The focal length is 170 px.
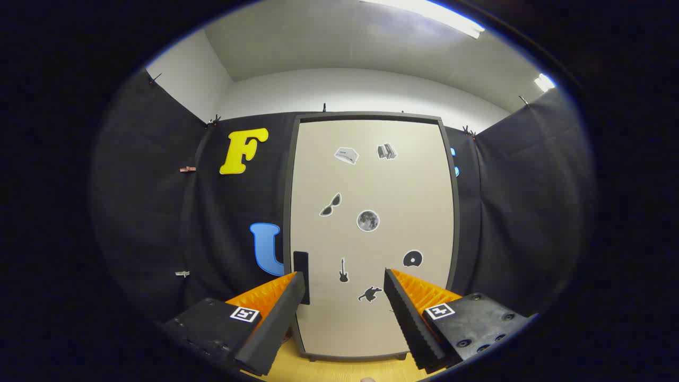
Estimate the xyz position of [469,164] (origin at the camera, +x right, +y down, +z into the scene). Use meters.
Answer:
(0.844, -0.257, 0.933)

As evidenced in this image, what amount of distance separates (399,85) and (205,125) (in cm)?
157.8

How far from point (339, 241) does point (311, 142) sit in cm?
25.0

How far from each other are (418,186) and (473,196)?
0.884m

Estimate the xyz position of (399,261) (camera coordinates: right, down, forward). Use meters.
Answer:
(0.105, 0.140, 0.300)

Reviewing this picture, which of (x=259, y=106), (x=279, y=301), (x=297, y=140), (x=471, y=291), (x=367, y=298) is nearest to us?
(x=279, y=301)

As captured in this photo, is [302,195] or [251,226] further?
[251,226]

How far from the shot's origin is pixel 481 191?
0.853 meters

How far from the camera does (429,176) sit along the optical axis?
328 mm

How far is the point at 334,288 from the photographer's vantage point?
298 millimetres

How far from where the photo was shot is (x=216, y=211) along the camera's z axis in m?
0.781

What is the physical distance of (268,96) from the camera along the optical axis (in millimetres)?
1049

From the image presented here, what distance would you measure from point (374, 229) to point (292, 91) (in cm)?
134.6

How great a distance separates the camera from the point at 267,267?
0.734 metres

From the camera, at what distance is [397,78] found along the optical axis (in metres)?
1.154

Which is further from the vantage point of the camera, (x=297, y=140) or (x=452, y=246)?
(x=297, y=140)

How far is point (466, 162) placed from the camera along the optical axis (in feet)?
3.106

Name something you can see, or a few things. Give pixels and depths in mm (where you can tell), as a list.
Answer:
- wooden table [339,371]
- tall cabinet [371,233]: 317 mm
- dark upright handle [302,262]: 312 mm
